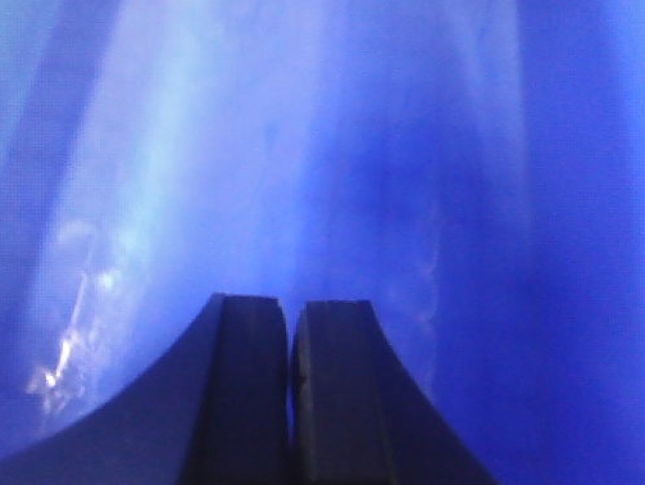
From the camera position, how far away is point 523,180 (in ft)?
1.319

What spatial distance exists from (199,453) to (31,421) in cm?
26.2

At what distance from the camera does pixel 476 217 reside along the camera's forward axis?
0.385m

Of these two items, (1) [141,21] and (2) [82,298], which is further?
(1) [141,21]

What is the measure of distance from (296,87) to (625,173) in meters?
0.192

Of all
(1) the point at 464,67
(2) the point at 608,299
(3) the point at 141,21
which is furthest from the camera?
(1) the point at 464,67

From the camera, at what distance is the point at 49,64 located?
1.201ft

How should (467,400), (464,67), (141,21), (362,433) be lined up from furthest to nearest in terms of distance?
1. (464,67)
2. (141,21)
3. (467,400)
4. (362,433)

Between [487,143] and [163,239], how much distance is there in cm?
21.1

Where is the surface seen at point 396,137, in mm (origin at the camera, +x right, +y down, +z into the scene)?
(46, -65, 396)

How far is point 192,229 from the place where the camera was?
34.6 centimetres

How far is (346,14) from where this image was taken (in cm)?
42.8

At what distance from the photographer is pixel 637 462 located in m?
0.276

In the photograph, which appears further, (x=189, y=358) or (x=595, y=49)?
(x=595, y=49)

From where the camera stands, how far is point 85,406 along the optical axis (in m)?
0.301

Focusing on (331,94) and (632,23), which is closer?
(632,23)

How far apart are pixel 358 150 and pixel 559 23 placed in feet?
0.474

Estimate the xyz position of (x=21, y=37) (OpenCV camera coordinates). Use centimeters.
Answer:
(-16.7, -11.3, 33.5)

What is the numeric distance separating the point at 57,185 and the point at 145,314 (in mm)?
89

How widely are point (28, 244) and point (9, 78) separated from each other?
0.299ft

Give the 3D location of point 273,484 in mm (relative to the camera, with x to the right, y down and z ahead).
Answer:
(-6, 28, 77)

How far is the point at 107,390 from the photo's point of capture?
305 millimetres

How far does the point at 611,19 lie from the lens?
335 mm
